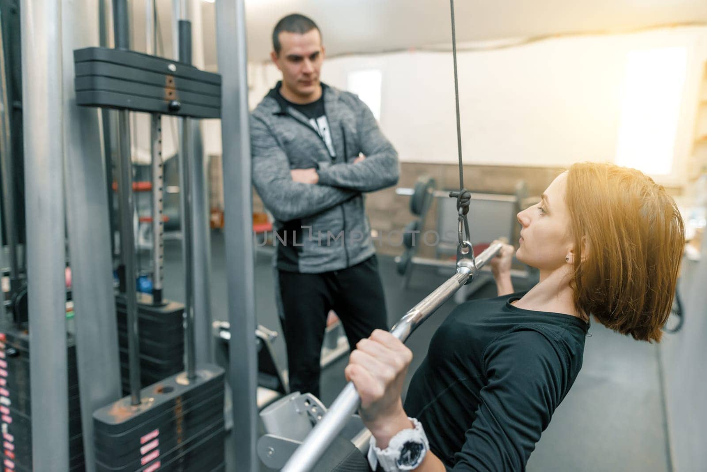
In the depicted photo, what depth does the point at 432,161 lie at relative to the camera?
4.14 m

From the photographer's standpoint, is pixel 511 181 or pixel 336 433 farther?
pixel 511 181

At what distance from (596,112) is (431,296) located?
10.9ft

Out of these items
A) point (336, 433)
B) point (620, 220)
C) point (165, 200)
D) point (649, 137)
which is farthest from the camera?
point (165, 200)

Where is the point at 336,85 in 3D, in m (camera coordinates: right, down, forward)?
(-0.14, -1.25, 3.62)

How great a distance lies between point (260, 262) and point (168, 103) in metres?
3.52

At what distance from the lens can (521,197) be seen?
337cm

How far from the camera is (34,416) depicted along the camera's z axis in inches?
35.3

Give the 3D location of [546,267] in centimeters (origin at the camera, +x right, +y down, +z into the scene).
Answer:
(26, 4, 60)

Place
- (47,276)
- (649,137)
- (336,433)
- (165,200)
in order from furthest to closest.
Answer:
(165,200) > (649,137) > (47,276) > (336,433)

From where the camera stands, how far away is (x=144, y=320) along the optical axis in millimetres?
1262

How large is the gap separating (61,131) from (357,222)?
801 millimetres

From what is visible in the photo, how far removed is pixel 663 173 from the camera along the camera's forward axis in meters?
1.04

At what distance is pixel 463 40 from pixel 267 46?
5.78ft

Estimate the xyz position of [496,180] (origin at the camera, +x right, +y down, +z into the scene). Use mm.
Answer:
(1295, -501, 3951)

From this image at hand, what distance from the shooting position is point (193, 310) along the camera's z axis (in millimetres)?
1270

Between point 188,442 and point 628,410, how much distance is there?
1841 millimetres

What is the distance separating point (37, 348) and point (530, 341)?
3.00ft

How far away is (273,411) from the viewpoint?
748 mm

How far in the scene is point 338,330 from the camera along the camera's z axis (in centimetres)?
244

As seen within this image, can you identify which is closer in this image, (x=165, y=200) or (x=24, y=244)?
(x=24, y=244)

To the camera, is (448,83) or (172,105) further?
(448,83)

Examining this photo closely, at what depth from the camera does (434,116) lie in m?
4.02
